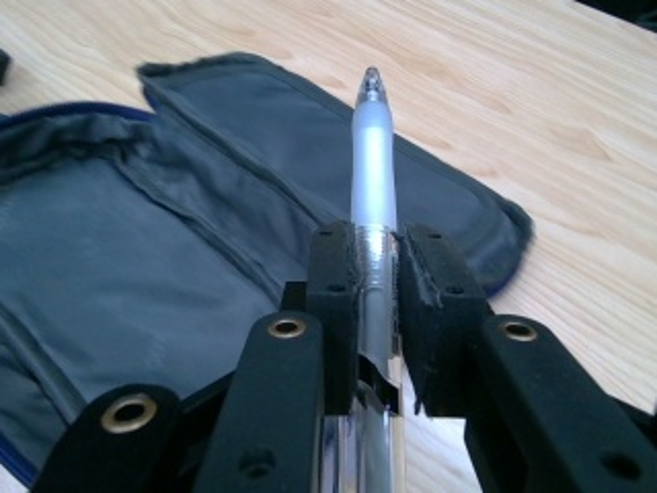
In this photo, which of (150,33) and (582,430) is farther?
(150,33)

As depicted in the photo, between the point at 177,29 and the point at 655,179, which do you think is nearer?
the point at 655,179

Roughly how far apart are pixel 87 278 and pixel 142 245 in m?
0.027

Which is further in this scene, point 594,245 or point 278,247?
point 594,245

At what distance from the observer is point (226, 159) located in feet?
0.700

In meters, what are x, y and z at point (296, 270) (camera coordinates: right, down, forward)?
(-0.014, 0.011, 0.202)

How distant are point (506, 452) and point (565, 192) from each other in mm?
227

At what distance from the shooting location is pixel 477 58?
0.326 meters

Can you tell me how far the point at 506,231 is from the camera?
0.205 meters

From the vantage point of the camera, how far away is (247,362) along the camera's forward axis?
64 mm

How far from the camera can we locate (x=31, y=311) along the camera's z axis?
188 millimetres

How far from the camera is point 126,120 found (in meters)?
0.238

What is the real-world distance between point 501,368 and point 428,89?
274mm

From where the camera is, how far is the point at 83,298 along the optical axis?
19.5cm

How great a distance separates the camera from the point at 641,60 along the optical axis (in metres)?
0.332

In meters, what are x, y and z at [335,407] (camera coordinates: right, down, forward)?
(0.001, 0.029, 0.079)

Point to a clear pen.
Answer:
[372,155]

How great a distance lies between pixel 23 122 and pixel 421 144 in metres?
0.209
